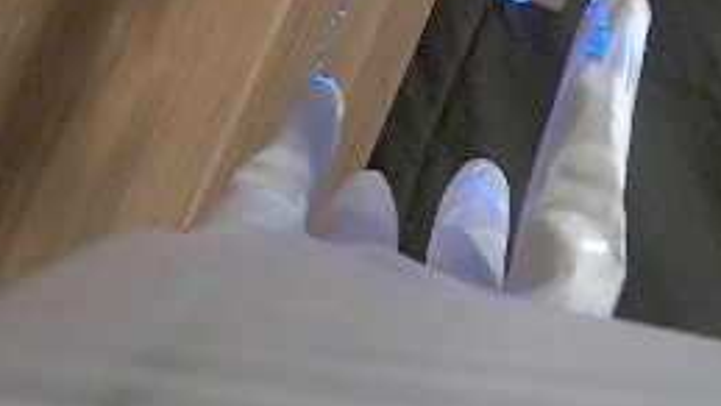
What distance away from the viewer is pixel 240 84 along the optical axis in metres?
0.328

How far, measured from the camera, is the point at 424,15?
630mm

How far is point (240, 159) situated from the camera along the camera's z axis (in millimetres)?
365

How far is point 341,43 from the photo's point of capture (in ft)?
1.427

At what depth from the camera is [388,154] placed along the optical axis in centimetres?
65.9

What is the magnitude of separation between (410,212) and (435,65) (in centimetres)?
14.7

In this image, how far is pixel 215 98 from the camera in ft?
1.027

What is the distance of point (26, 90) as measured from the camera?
0.680 feet

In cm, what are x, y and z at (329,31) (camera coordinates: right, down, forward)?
(-1.5, -10.2, 40.9)

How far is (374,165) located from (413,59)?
0.112 meters

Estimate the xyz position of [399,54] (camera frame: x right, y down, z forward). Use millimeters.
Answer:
(42, -132, 592)

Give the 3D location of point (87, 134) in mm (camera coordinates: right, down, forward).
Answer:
(-90, -23, 241)

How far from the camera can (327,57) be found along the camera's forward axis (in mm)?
423

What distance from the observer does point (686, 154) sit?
1.992 ft
